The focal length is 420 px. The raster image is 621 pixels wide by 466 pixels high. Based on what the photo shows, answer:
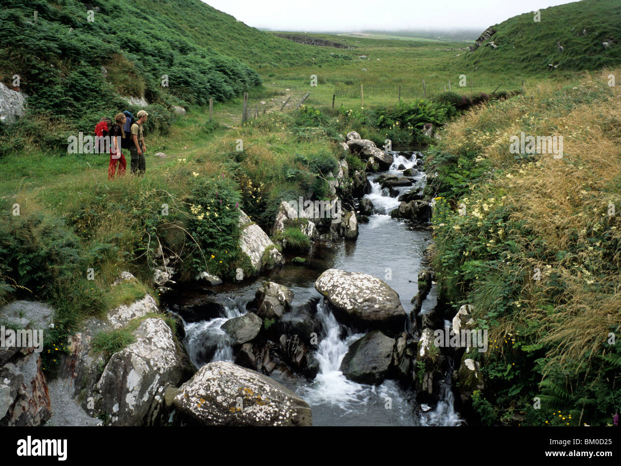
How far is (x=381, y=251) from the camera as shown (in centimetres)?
1505

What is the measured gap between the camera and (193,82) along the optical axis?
26.2 m

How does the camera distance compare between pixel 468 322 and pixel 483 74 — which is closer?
pixel 468 322

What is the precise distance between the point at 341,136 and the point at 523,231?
47.4ft

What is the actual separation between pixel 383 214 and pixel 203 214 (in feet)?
29.5

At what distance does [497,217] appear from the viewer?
9.88m

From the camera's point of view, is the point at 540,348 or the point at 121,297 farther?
the point at 121,297

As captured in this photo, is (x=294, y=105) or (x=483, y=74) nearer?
(x=294, y=105)

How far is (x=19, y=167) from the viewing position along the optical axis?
46.0 ft

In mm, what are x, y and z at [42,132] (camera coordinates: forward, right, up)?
(15894, -10034, 3758)

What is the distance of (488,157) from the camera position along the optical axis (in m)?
14.3

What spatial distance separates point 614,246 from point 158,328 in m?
8.94

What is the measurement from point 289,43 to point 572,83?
166 feet

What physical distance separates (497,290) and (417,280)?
4377 mm

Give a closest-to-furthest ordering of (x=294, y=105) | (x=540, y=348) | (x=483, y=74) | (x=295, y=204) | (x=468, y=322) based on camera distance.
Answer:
(x=540, y=348) < (x=468, y=322) < (x=295, y=204) < (x=294, y=105) < (x=483, y=74)

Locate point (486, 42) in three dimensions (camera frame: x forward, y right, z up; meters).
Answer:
(53.43, 22.44, 24.25)

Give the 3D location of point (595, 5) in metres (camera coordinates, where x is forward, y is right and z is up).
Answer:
(52.21, 35.53, 28.39)

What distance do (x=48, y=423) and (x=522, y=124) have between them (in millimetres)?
16125

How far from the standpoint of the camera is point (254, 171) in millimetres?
16319

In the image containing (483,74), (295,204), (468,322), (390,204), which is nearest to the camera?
(468,322)

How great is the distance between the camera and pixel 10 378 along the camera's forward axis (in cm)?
668

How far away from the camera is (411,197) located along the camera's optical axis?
19.2m

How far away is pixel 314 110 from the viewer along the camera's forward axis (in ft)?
84.7
